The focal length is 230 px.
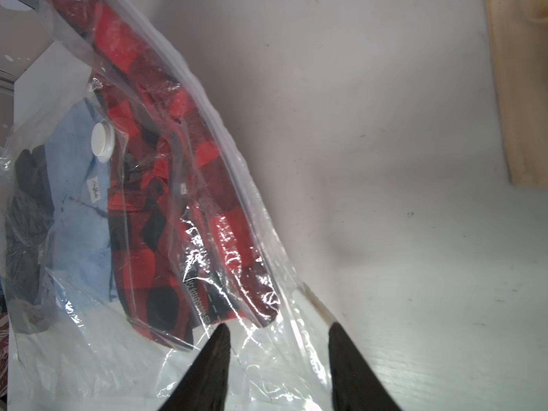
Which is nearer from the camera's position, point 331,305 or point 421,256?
point 421,256

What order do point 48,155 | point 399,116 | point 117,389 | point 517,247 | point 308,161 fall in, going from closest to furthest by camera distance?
1. point 517,247
2. point 399,116
3. point 308,161
4. point 117,389
5. point 48,155

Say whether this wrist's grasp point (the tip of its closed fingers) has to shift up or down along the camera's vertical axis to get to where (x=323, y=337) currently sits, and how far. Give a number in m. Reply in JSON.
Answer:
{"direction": "down", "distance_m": 0.046}

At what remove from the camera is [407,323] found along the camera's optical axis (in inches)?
6.24

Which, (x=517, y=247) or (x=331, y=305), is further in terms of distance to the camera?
(x=331, y=305)

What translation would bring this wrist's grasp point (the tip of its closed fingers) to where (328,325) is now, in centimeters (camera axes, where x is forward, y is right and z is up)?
(8.3, 4.2, -3.6)

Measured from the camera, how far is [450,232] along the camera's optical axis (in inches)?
5.88

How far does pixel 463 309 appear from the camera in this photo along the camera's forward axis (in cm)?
14.5

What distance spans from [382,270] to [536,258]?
0.081 m

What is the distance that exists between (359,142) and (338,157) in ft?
0.059

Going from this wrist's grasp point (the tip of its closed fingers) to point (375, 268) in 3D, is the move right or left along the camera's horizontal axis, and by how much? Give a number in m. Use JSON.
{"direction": "right", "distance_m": 0.074}

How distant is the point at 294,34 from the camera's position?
0.208 m

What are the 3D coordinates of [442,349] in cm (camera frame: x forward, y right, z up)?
(14.9, 10.9, -8.7)

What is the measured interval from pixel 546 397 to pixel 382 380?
8.3cm

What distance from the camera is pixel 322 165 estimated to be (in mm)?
191

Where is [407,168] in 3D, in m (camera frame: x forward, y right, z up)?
(0.162, 0.094, 0.025)

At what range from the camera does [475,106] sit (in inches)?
5.76

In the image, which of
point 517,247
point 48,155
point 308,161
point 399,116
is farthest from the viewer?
point 48,155

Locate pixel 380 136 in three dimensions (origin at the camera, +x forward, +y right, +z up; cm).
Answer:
(17.1, 8.0, 4.8)

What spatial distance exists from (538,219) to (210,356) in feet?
0.605

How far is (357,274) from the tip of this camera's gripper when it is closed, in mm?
101

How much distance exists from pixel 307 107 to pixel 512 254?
16.7 cm

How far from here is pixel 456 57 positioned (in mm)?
152

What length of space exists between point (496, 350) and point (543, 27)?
178 mm

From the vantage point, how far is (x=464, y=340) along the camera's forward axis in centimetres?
14.4

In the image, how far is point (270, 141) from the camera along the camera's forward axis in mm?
214

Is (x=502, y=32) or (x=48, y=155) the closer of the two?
(x=502, y=32)
